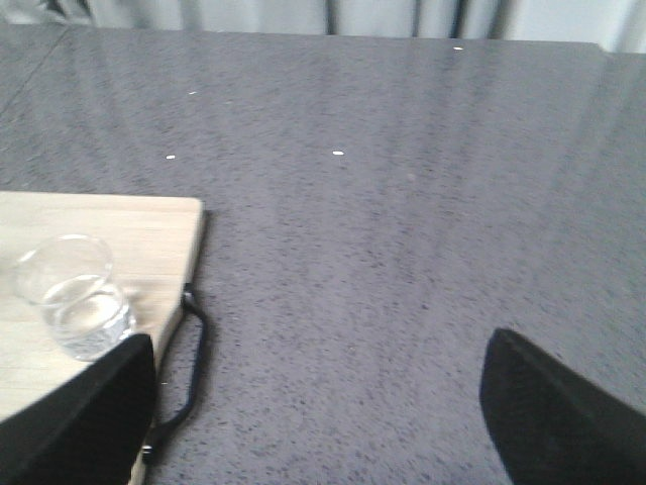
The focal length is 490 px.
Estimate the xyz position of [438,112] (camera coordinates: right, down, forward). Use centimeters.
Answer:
(11.7, -12.5, 52.1)

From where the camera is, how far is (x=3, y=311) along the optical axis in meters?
0.306

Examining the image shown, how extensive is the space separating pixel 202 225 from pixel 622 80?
0.518 metres

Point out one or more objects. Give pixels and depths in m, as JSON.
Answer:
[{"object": "grey counter", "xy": [404, 202], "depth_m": 0.421}]

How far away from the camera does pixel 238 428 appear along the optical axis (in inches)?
11.07

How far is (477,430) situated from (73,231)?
11.81 inches

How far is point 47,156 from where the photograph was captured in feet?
1.443

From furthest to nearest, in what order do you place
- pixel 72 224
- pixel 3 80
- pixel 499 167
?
pixel 3 80, pixel 499 167, pixel 72 224

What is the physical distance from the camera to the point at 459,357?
32.0 centimetres

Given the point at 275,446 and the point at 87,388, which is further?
the point at 275,446

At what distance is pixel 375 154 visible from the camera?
0.467 metres

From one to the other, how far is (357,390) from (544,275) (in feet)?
0.566

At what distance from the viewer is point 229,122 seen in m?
0.491

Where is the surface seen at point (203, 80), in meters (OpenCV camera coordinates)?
(-0.135, -0.166, 0.543)

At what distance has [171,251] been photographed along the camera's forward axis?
0.346 metres

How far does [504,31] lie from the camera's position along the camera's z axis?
0.647 metres

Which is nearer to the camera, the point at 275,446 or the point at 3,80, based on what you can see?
the point at 275,446

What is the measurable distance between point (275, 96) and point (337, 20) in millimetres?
177
